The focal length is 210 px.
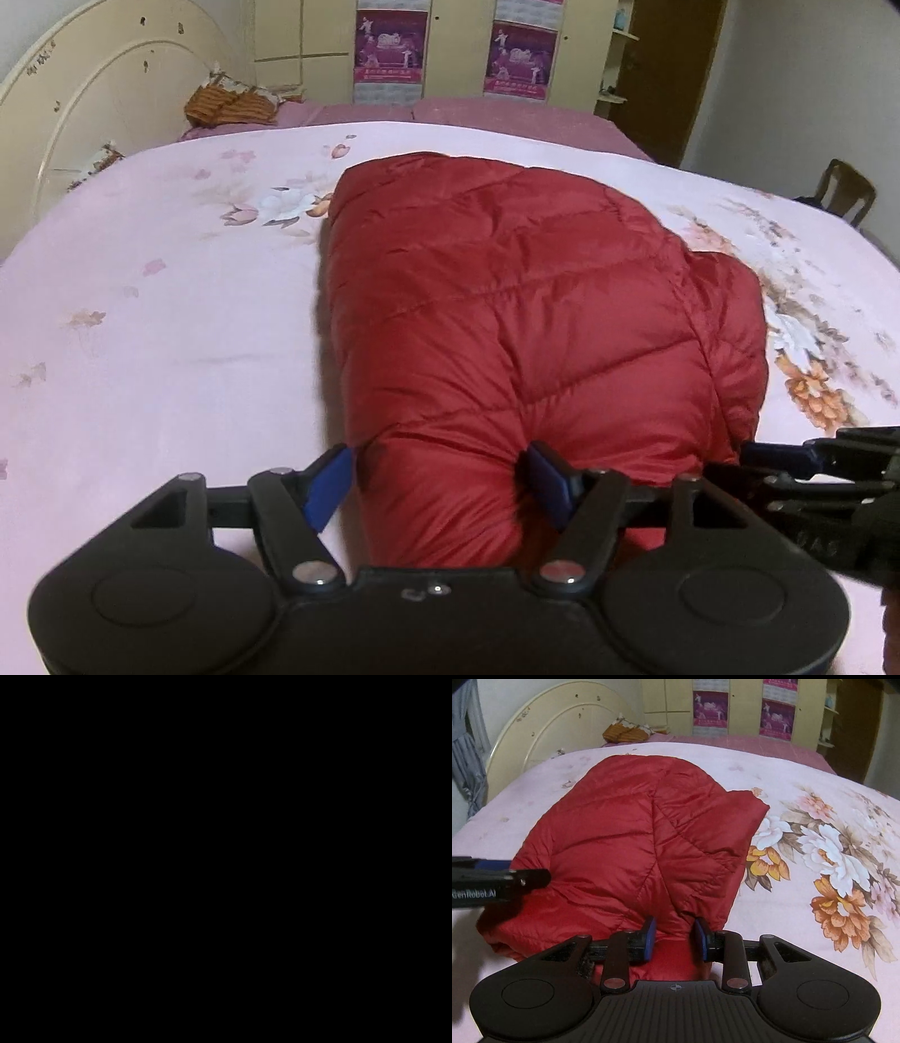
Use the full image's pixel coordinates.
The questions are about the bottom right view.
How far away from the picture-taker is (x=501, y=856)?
284 mm

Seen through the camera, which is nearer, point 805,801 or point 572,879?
point 572,879

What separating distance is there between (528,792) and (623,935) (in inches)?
22.93

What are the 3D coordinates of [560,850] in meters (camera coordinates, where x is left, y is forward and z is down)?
(0.118, 0.187, -0.022)

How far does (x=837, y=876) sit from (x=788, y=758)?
1.485m

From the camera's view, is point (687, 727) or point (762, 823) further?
point (687, 727)

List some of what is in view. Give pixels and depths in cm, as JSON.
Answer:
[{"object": "jacket", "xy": [634, 836], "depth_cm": 17.5}]

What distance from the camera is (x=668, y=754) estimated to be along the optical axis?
20.41 inches

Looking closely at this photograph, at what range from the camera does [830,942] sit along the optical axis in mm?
165

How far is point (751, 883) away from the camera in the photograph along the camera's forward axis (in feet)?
0.717

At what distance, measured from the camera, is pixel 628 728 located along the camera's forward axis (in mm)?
1427

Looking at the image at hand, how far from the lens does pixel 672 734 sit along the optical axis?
2050 millimetres

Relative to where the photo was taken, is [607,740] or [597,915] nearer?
[597,915]

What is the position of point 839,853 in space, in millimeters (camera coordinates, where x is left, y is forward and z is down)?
(-244, 241, -28)

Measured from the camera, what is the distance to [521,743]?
69.6cm

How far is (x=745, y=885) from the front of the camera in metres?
0.218

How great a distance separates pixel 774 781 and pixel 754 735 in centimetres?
208.5

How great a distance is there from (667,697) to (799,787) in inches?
88.48
